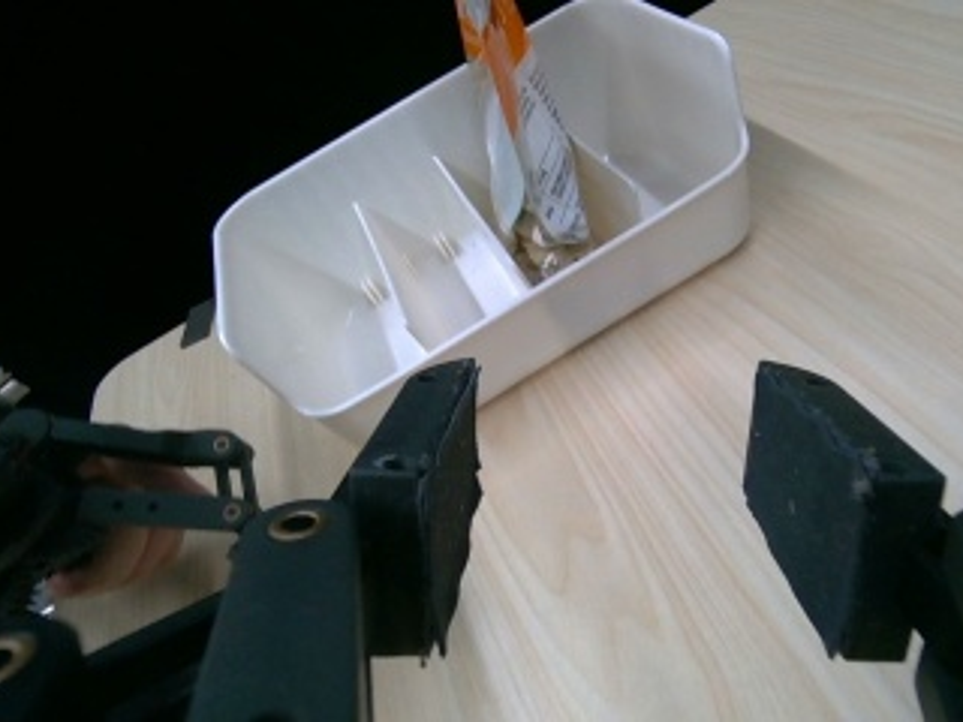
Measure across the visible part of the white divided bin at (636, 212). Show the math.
Physical size ≈ 23.1 cm
Edges: (248, 367), (736, 80)
Size in the image = sqrt((736 - 248)^2 + (367 - 80)^2) = 566 px
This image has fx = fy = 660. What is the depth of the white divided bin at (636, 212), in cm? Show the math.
Distance from the camera = focal length * physical size / size in the image = 660 * 23.1 / 566 = 26.9 cm
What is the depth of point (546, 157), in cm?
28.0
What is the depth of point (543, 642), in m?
0.225
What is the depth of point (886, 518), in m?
0.070
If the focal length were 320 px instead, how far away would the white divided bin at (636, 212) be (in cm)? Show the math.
Distance from the camera = focal length * physical size / size in the image = 320 * 23.1 / 566 = 13.1 cm
